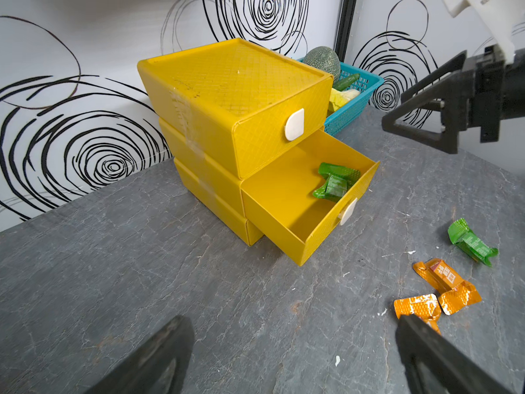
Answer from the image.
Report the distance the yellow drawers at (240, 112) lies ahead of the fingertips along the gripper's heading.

Approx. 19.1 cm.

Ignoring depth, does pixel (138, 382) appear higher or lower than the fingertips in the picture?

Lower.

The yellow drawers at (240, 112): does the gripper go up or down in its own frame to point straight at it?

Up.

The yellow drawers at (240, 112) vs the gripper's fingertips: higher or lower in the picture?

Higher.

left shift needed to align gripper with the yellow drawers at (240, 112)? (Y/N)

Y

